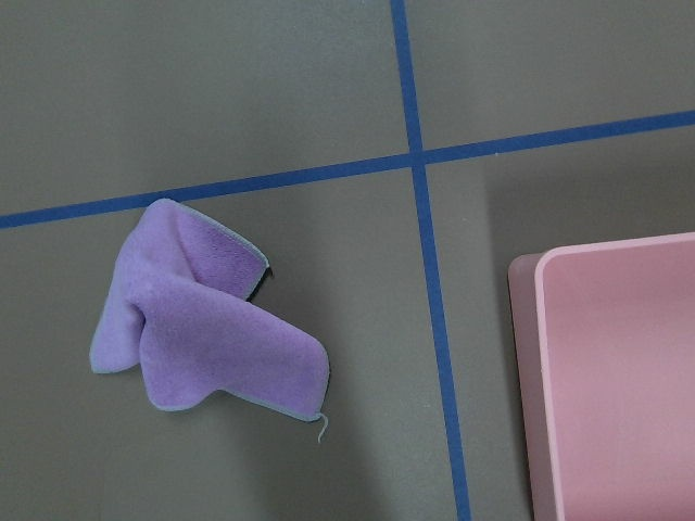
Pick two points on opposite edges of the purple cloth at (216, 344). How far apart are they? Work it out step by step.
Actual span ≈ 12.4 cm
Opposite edges: (199, 402), (247, 241)
Span in the image = √((247 - 199)² + (402 - 241)²) = 168 px
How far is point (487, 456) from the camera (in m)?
0.372
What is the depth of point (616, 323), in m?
0.358
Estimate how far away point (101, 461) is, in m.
0.396
